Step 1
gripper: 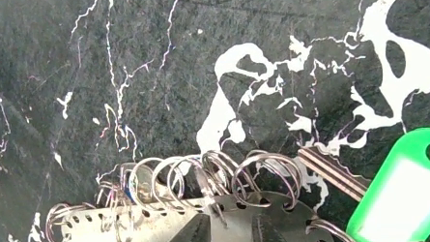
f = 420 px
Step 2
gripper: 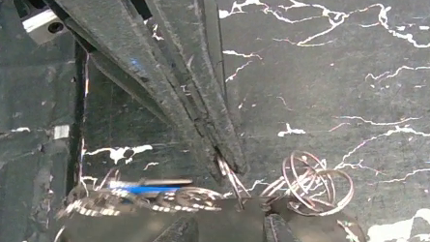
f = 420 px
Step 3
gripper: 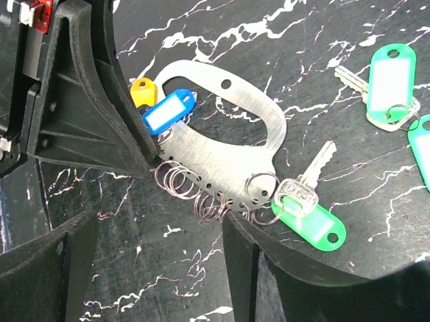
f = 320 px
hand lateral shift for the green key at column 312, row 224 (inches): right 4
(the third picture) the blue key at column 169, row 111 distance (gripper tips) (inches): 5
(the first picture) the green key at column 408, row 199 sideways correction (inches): right 2
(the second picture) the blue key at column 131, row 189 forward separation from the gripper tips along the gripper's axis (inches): 3
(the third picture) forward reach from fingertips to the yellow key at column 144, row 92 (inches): 6
